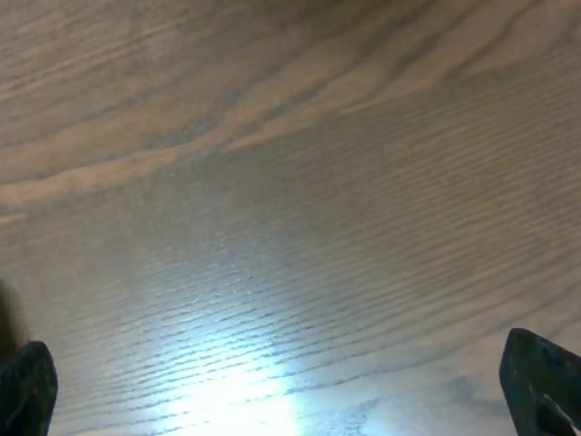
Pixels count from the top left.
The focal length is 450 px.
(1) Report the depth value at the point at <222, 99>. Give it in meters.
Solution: 0.275 meters
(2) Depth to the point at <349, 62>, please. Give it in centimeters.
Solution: 27.2 centimeters
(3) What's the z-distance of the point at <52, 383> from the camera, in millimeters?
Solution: 94 millimeters
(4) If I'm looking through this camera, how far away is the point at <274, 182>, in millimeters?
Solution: 279 millimeters
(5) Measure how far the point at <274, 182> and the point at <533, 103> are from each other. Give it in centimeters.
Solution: 16.3 centimeters
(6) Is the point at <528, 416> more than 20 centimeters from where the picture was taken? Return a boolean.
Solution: False
